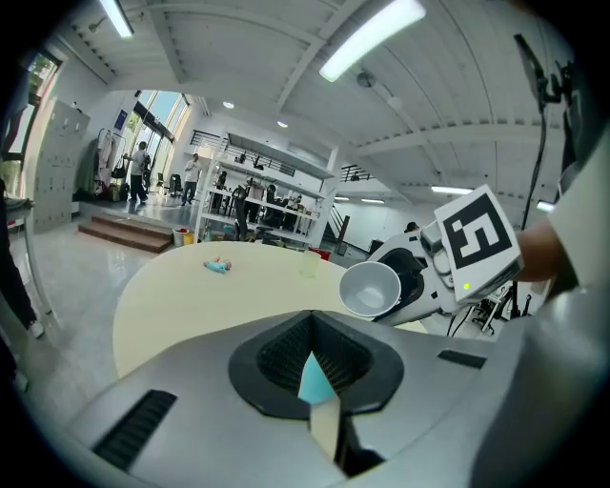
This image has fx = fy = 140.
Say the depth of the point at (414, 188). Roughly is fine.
Around 3.4 meters.
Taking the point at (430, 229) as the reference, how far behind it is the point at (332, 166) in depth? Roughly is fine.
Around 2.7 meters.
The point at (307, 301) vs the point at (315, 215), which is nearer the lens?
The point at (307, 301).
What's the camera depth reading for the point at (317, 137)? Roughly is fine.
Around 2.5 meters.
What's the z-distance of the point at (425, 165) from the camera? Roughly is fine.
Around 2.3 meters.
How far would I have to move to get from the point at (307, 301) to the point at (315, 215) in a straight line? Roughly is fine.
Around 2.2 meters.
